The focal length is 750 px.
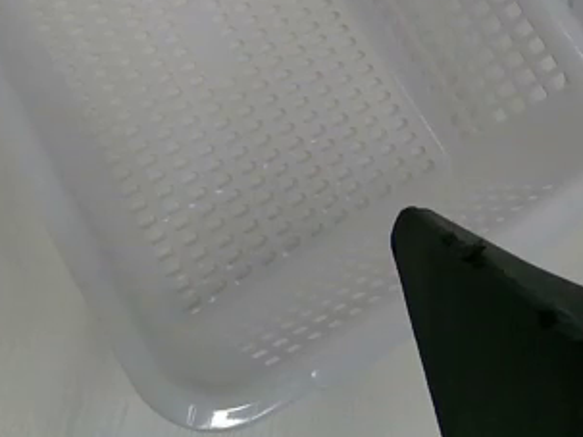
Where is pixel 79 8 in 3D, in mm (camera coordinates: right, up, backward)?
(-120, 119, -407)

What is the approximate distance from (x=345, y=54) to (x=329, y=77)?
18 millimetres

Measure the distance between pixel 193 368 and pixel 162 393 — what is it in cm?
3.0

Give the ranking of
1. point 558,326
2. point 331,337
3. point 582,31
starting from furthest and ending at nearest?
1. point 582,31
2. point 331,337
3. point 558,326

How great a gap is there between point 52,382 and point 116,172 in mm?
111

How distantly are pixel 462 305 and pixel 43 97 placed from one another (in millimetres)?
318

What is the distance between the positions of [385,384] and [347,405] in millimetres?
24

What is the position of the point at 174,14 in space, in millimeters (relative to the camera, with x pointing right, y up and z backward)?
(-68, 118, -422)

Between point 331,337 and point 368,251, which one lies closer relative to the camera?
point 331,337

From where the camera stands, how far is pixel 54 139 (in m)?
0.382

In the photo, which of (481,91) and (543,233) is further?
(481,91)

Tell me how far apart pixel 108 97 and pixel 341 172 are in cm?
13.7

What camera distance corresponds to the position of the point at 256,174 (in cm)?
41.7

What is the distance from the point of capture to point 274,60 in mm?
433

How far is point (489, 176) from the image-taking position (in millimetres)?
407

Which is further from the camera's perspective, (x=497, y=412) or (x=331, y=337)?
(x=331, y=337)

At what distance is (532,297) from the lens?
0.341 ft

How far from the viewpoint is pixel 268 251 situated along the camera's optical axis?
1.346ft

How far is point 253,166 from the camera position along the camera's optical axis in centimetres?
41.7

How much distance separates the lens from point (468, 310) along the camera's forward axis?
122 mm

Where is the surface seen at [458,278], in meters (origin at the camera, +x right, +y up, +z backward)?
(0.026, -0.009, -0.125)

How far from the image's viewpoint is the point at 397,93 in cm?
44.9

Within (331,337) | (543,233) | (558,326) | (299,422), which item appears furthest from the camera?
(299,422)
